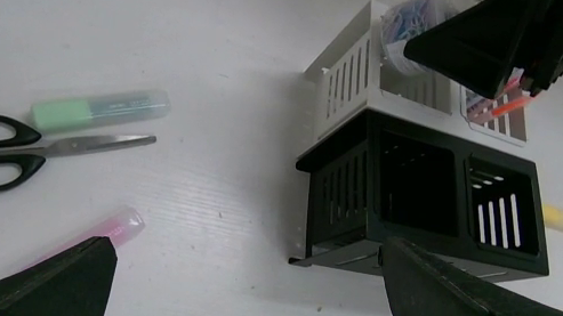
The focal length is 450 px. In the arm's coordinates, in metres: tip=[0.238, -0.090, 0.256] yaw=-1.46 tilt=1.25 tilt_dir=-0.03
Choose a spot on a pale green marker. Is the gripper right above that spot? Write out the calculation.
Pale green marker: pixel (70, 113)
Where the gripper would land: (143, 308)
Offset right in the image ≈ -0.075 m
Offset up in the image ≈ 0.155 m
Image right, in the arm's axes = (cos(yaw), sin(yaw)) = (cos(-1.46), sin(-1.46)) = (0.111, -0.994)
Image up, in the arm's axes = (-sin(yaw), cos(yaw)) = (0.994, 0.111)
Move = offset right * image right + offset up * image up = -0.075 * (0.111, -0.994) + 0.155 * (0.994, 0.111) = (0.146, 0.092) m
Target = tip + move = (0.238, -0.090) + (0.146, 0.092) = (0.384, 0.002) m
Distance to move = sqrt(0.146^2 + 0.092^2) = 0.173 m
Lined up (within 0.02 m)? 0.173 >= 0.02, so no
